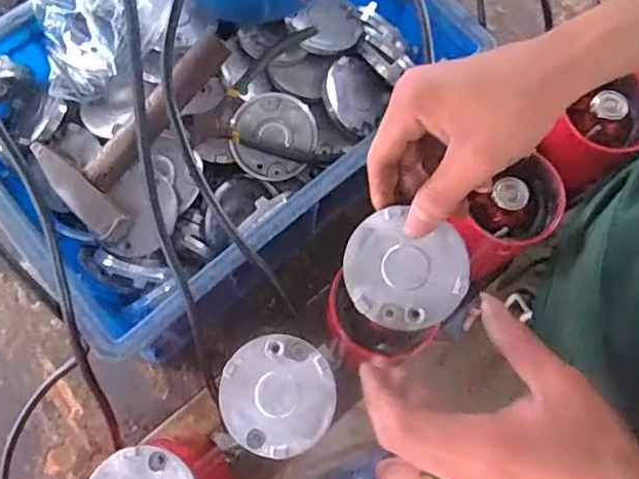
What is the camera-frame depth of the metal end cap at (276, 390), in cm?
38.9
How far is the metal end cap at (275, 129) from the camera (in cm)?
50.8
